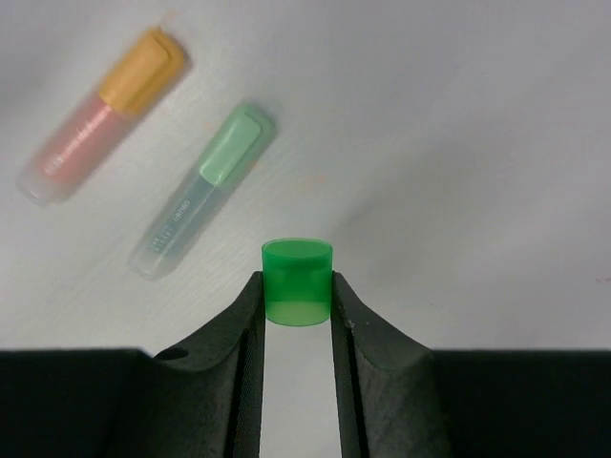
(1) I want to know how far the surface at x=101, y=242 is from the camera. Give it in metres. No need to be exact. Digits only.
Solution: 0.23
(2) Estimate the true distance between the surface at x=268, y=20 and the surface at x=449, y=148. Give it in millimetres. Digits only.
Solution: 123
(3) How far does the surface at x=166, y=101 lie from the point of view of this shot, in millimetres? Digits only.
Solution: 205
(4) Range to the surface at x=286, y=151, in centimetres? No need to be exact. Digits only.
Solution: 22
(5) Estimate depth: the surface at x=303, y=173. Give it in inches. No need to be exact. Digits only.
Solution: 9
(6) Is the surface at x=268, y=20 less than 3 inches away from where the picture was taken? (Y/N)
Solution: N
